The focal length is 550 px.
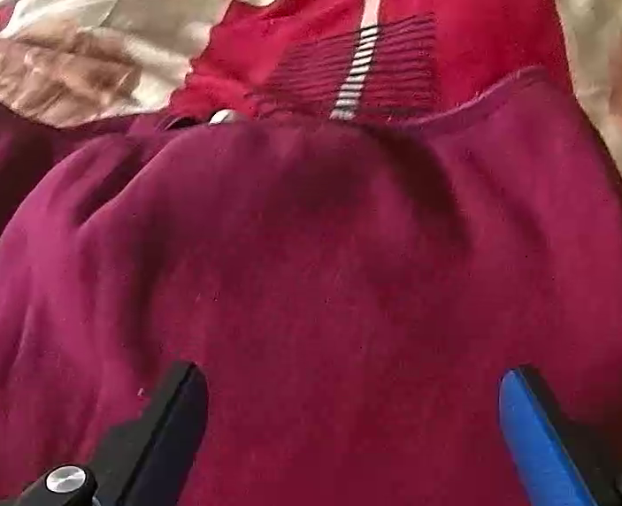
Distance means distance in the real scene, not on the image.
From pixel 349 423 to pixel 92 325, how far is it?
0.11 metres

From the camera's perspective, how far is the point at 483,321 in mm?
163

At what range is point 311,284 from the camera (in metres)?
0.19

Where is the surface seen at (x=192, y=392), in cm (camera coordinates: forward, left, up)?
(10.7, 2.4, -2.8)

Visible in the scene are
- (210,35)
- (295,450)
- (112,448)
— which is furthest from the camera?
(210,35)

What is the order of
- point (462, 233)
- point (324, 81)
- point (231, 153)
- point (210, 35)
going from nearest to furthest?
point (462, 233) → point (231, 153) → point (324, 81) → point (210, 35)

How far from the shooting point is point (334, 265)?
0.613 feet

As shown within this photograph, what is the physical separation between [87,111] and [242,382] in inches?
9.75

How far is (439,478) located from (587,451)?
0.07 meters

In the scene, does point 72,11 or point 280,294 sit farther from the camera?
point 72,11

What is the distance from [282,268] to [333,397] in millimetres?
50

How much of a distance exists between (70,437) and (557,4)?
0.36 meters

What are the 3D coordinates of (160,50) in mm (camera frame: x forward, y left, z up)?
(374, 114, 149)

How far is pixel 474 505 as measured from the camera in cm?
13.7

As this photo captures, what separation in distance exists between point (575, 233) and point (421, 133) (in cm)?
7.4

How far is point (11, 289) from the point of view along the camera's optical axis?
0.754 ft

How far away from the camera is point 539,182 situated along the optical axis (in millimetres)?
174

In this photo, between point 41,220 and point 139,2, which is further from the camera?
point 139,2

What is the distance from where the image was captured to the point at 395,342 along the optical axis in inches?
6.63

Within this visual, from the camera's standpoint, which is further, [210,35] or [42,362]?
[210,35]

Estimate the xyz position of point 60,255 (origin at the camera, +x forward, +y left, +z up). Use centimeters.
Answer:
(21.5, 10.7, -0.2)

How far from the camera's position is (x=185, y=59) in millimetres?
370

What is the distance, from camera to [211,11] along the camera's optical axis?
41.5 centimetres
